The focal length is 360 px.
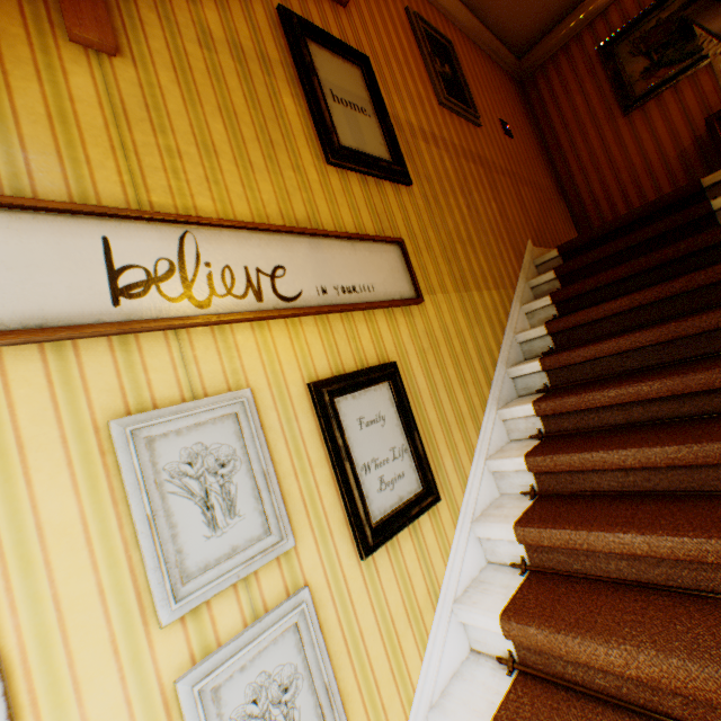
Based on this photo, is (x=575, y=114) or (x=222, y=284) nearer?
(x=222, y=284)

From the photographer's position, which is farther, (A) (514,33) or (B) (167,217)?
(A) (514,33)

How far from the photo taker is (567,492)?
6.32ft

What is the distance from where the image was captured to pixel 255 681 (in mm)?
1116

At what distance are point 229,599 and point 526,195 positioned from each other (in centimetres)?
478

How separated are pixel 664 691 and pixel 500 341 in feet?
6.74

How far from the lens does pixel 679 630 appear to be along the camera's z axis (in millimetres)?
1218

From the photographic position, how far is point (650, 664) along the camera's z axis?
116 cm

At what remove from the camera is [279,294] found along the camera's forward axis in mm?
1547

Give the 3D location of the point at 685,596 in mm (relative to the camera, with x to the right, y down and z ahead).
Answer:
(1215, 882, 1348)

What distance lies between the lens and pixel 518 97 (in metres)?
5.30

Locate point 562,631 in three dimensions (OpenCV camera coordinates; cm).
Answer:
(77, 103, 137)

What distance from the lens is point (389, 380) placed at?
6.06ft

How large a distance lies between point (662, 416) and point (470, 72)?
4.27 meters

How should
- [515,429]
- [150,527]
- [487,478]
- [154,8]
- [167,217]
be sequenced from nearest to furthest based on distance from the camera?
[150,527]
[167,217]
[154,8]
[487,478]
[515,429]

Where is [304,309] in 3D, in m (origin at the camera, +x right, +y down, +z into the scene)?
(-0.24, -0.22, 1.58)

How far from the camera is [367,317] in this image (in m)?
1.91

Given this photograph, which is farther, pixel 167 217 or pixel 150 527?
pixel 167 217

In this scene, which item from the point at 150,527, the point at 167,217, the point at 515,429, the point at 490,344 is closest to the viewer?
the point at 150,527

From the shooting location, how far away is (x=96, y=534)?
98cm

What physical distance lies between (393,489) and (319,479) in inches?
16.1

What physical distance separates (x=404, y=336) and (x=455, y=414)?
0.58 m

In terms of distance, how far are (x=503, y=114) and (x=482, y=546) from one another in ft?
16.3
